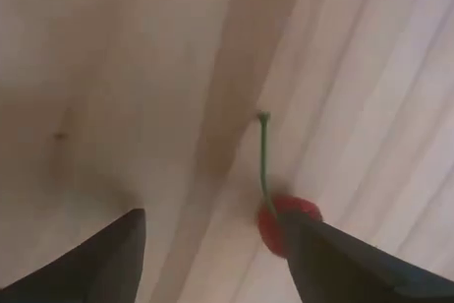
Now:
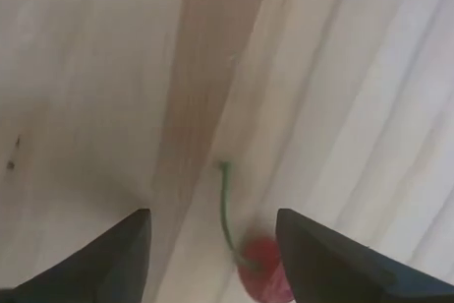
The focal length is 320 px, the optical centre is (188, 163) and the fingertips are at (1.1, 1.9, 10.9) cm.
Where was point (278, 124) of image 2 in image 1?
[316, 85]
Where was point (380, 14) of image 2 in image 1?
out of view
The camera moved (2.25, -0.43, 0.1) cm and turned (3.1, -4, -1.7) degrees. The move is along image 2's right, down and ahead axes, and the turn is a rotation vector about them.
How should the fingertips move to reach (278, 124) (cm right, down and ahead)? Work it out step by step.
In image 1: (316, 85)
Lens distortion: small
Corrected for the turn = (316, 85) rotated by (-3.1, 4, 1.7) degrees = (343, 105)
Shift in x = 343 - 278 = 65 px
Pixels from centre = 343 - 188 = 155 px
Depth = (focal length · move right - pixels from centre · move ahead) / shift = (320 · 2.25 - 155 · 0.1) / 65 = (720 - 15.5) / 65 = 704.5 / 65 = 10.8 cm
Right of the camera = (x - centre x) · depth / focal length = (278 - 188) · 10.8 / 320 = 3.0 cm
Down from the camera = (y - centre y) · depth / focal length = (124 - 163) · 10.8 / 320 = -1.3 cm
Offset = (right, down, depth) - fingertips = (3.0, -1.3, 10.8) - (1.1, 1.9, 10.9) = (1.9, -3.2, -0.1) cm
Between the fingers? no
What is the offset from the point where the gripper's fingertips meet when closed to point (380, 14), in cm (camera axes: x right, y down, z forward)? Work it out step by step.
In image 1: out of view, so can't triangulate
Depth ≈ 10.5 cm
Right of the camera = (x - centre x) · depth / focal length = (380 - 188) · 10.5 / 320 = 6.3 cm
Down from the camera = (y - centre y) · depth / focal length = (14 - 163) · 10.5 / 320 = -4.9 cm
Offset = (right, down, depth) - fingertips = (6.3, -4.9, 10.5) - (1.1, 1.9, 10.9) = (5.2, -6.8, -0.4) cm
Between the fingers? no
